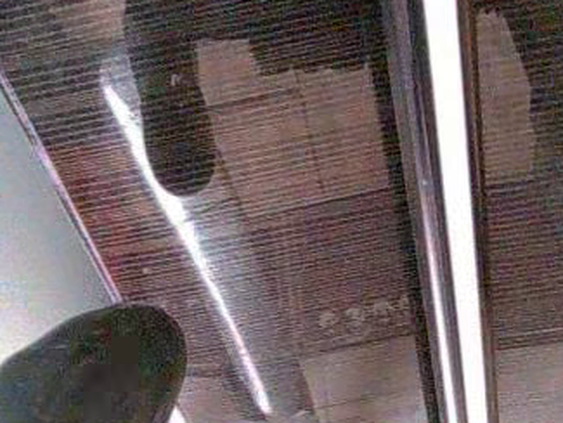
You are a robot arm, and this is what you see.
How far back from point <260, 42> is point <504, 351> along the optical axis?
(A) 11 millimeters (B) 6 millimeters (C) 23 millimeters (D) 47 millimeters
C
How far back from point <548, 54> is point <395, 302> along the optical axis?
(A) 28 millimeters (B) 17 millimeters (C) 44 millimeters
A
How far back from the lens is point <12, 408>?
(A) 102 millimeters (B) 68 millimeters
B
Please verify whether the lens is less than 160 millimeters from point <515, 233>.
(A) Yes (B) No
A
